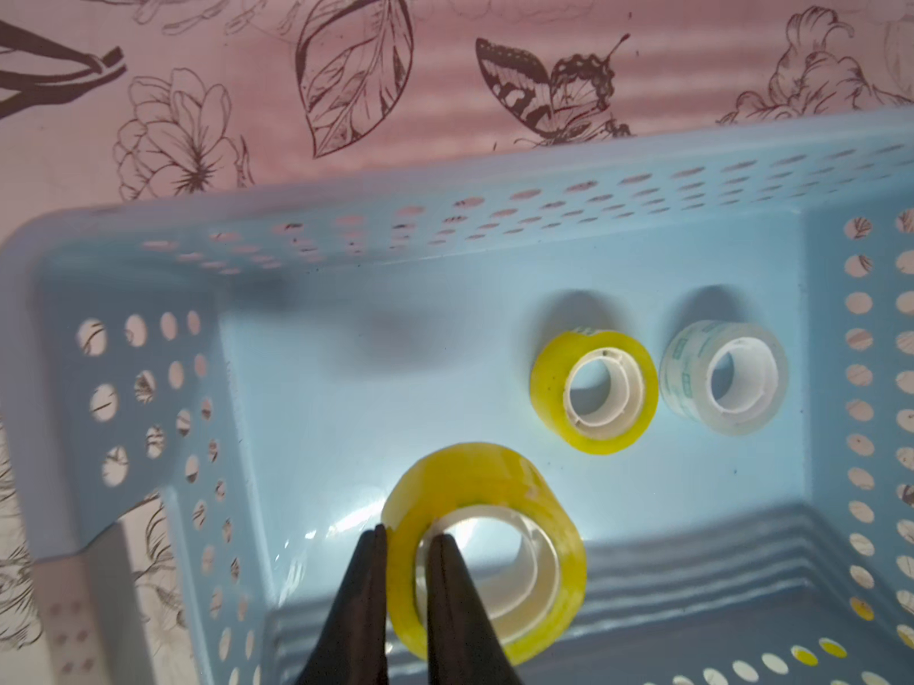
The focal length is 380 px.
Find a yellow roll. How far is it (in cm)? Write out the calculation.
Location: (604, 431)
Edges: (530, 391), (657, 391)
Size in pixels = 657 - 530 = 127 px
Physical size ≈ 5.1 cm
Distance = focal length · physical size / size in pixels = 380 · 5.1 / 127 = 15.3 cm
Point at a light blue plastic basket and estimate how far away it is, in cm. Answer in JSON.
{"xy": [379, 295], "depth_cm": 15.9}
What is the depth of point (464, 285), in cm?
16.2
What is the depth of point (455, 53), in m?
0.157
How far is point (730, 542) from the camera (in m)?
0.188
